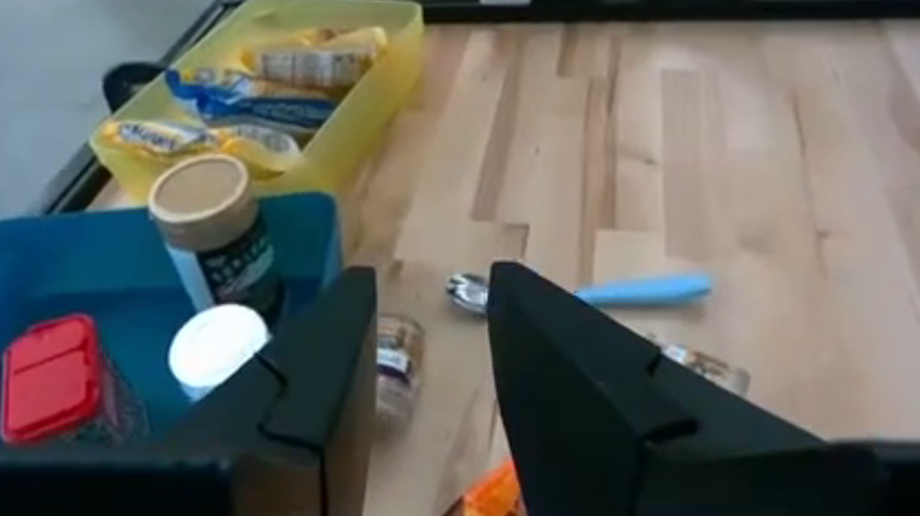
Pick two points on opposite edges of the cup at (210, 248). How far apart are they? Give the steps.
True size ≈ 5.3 cm
Opposite edges: (172, 261), (262, 231)
Size in the image = √((262 - 172)² + (261 - 231)²) = 95 px
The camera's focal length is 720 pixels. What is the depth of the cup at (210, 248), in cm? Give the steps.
Distance from the camera = focal length × true size / size in the image = 720 × 5.3 / 95 = 40.2 cm
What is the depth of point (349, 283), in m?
0.097
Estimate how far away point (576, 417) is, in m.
0.072
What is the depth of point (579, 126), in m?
0.566
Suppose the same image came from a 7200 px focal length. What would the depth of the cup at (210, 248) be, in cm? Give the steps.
Distance from the camera = focal length × true size / size in the image = 7200 × 5.3 / 95 = 401.7 cm
